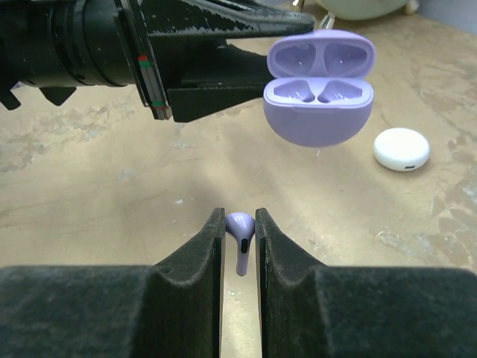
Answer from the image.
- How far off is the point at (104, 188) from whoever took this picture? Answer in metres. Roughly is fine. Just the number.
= 0.32
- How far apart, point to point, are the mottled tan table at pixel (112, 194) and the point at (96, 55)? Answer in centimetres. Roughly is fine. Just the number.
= 17
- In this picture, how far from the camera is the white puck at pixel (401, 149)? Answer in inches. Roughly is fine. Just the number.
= 11
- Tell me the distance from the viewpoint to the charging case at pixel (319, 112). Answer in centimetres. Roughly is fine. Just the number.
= 13
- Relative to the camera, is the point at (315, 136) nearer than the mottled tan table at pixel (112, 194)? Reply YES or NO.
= YES.
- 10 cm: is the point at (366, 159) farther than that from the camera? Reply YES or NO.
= YES.
